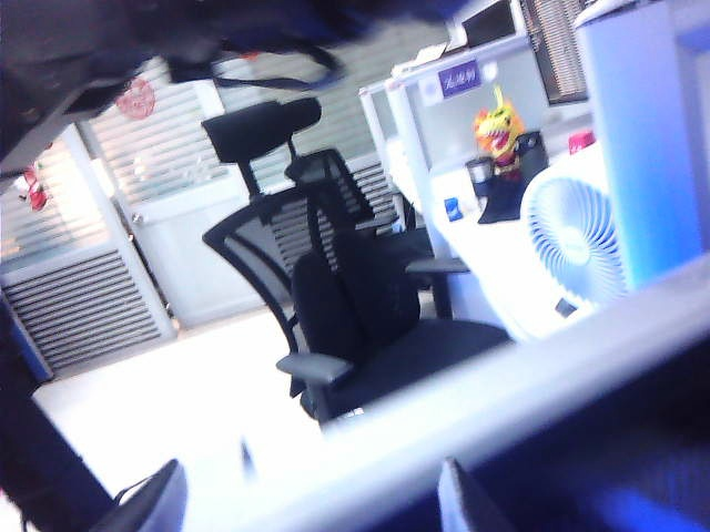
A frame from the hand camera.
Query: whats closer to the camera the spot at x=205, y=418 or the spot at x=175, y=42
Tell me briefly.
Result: The spot at x=175, y=42 is nearer.
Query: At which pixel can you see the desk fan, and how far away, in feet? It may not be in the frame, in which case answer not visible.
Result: x=577, y=238, 2.0 feet
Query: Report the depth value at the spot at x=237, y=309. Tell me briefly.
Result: That's 11.3 feet.
